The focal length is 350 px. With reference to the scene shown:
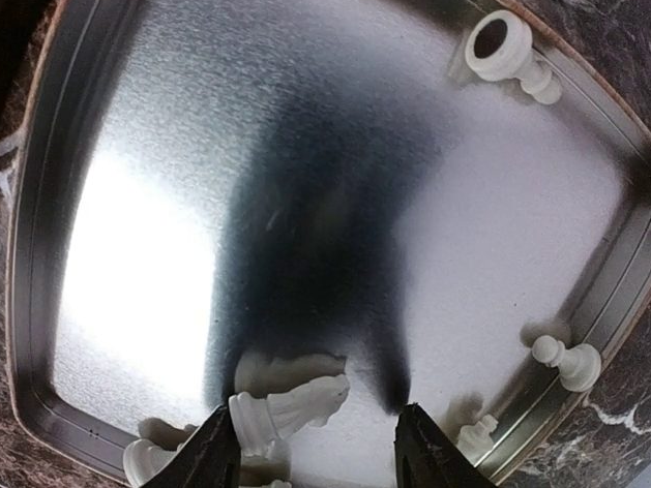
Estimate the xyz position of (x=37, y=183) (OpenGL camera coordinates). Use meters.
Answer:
(-0.066, 0.014, -0.062)

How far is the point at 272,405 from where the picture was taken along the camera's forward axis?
83 millimetres

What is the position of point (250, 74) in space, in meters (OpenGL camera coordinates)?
(-0.015, 0.035, -0.066)

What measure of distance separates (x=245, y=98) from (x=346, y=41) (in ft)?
0.078

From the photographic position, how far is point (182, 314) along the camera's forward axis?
83 millimetres

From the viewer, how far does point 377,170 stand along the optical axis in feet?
0.244

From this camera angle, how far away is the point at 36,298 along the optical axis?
0.076 m

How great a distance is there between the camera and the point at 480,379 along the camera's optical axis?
0.097 meters

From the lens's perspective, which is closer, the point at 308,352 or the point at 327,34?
the point at 327,34

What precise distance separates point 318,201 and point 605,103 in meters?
0.075

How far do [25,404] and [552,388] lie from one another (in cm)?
17.9

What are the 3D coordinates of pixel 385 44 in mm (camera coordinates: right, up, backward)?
(13, 41, -65)

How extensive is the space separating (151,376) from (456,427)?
0.324 feet

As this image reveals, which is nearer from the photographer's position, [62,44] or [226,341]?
[62,44]

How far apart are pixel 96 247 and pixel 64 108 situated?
0.115 feet

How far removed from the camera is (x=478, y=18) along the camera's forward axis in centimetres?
6.1

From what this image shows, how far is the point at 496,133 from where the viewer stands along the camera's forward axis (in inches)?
2.86

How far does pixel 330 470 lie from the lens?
0.350 feet

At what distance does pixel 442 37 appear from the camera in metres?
0.065

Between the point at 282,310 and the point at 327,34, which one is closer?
the point at 327,34
